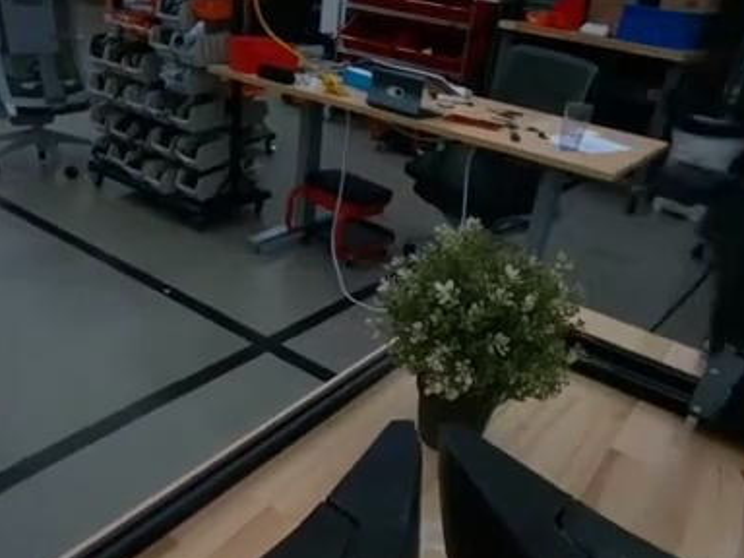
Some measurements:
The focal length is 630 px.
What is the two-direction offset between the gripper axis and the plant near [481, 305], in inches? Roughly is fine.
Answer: 3 to the right, 3 down
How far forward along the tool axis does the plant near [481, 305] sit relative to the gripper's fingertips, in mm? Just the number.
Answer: 403
